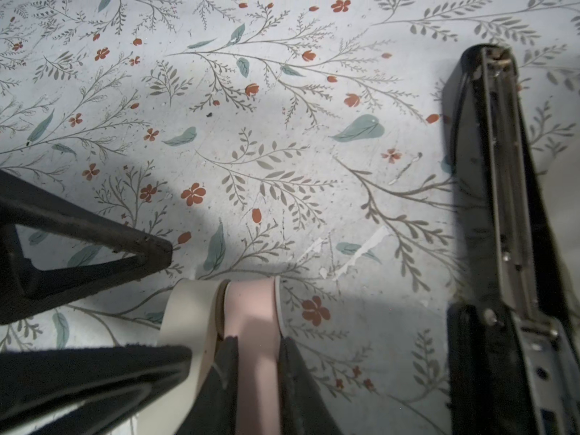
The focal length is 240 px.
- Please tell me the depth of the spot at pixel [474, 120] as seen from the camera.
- approx. 139 millimetres
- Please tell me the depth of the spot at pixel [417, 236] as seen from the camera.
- approx. 146 millimetres
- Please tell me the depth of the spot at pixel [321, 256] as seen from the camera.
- approx. 144 millimetres
